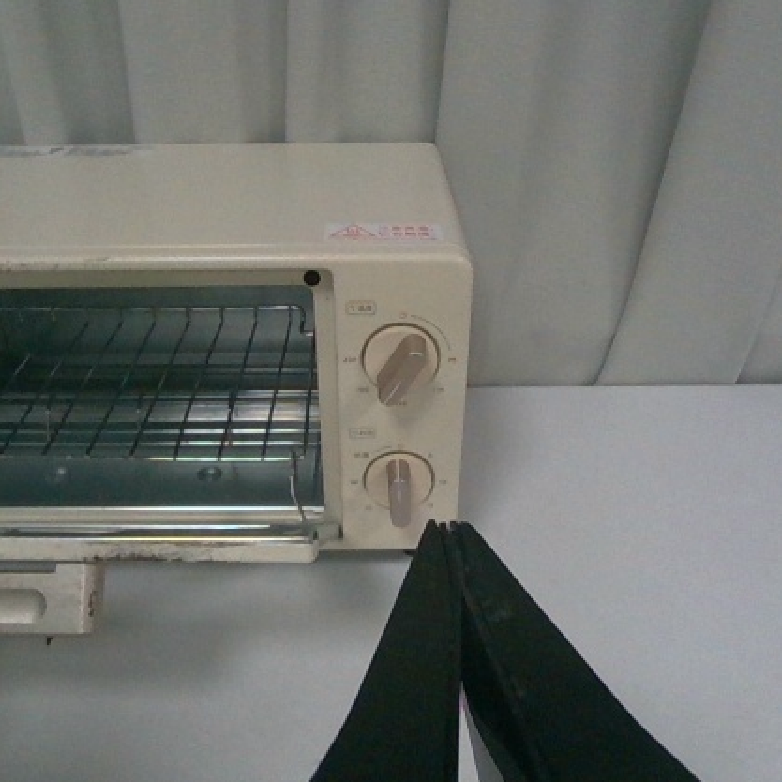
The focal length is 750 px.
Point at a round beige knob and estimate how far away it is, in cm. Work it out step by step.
Location: (402, 351)
Opposite edges: (370, 376), (436, 345)
Span in the image = √((436 - 370)² + (376 - 345)²) = 73 px
Real span ≈ 3.5 cm
Depth = focal length · real span / span in the image = 750 · 3.5 / 73 = 36.0 cm
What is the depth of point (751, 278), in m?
0.536
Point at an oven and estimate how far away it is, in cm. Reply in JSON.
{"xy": [47, 364], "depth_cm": 54.4}
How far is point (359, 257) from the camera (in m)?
0.330
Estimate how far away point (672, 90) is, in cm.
48.6
